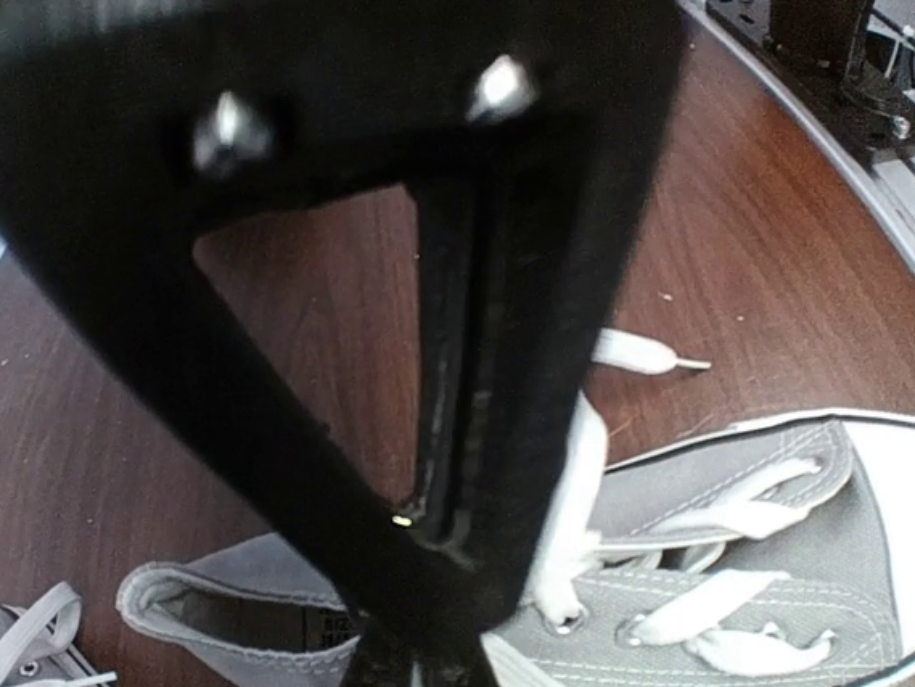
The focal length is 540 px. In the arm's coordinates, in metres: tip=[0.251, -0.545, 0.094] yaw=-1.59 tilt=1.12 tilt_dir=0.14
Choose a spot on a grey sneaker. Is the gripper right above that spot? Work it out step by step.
Grey sneaker: pixel (742, 565)
Spot straight below the gripper: (500, 641)
Error right in the picture ≈ 0.068 m
Error up in the picture ≈ 0.004 m
Picture right, in the arm's axes = (cos(yaw), sin(yaw)) = (cos(-1.59), sin(-1.59)) = (-0.019, -1.000)
Picture up, in the arm's axes = (-sin(yaw), cos(yaw)) = (1.000, -0.019)
Move = error right * picture right + error up * picture up = 0.068 * (-0.019, -1.000) + 0.004 * (1.000, -0.019) = (0.003, -0.068) m
Target = tip + move = (0.251, -0.545) + (0.003, -0.068) = (0.254, -0.613) m
Distance to move = sqrt(0.003^2 + (-0.068)^2) = 0.068 m
Lined up (within 0.02 m)? 0.068 >= 0.02, so no
